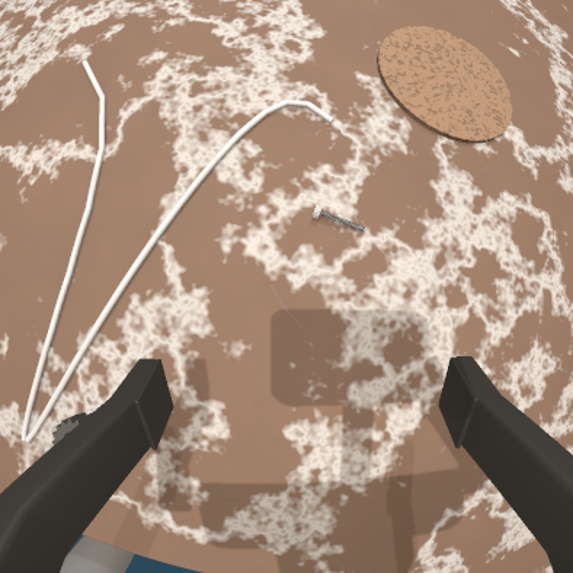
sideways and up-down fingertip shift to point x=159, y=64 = 88 mm left, then 136 mm up
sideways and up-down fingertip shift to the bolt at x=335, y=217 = 14 mm right, then 44 mm up
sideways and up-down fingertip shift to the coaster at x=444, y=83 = 87 mm right, then 126 mm up
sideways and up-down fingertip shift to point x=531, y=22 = 204 mm right, then 223 mm up
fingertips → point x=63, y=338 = 131 mm
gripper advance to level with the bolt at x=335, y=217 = 74 mm
